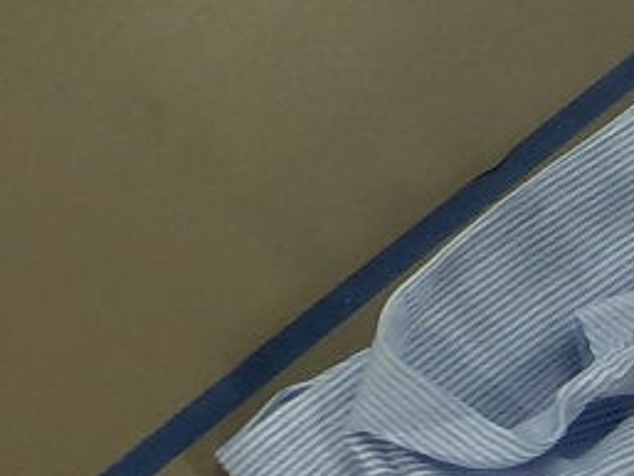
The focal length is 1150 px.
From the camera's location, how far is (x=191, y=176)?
37.6 cm

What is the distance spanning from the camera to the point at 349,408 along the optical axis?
353 millimetres

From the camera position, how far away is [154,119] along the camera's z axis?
0.380m

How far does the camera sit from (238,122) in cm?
38.5

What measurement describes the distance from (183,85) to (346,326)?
0.099 meters

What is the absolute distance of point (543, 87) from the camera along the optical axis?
40.5 centimetres

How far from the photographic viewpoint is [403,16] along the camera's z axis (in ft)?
1.338

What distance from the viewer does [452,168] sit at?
390mm

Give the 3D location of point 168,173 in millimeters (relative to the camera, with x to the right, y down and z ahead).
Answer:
(-49, -21, 375)

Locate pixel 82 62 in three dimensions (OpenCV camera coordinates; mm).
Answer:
(-79, -59, 383)

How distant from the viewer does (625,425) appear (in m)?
0.352

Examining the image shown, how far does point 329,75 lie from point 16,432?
6.20 inches

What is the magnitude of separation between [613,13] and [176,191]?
6.86 inches

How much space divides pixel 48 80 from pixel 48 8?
0.027m

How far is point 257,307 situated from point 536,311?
89 mm

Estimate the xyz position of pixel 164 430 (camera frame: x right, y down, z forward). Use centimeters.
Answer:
(-4.6, 5.8, 34.8)

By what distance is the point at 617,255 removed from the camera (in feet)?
1.246
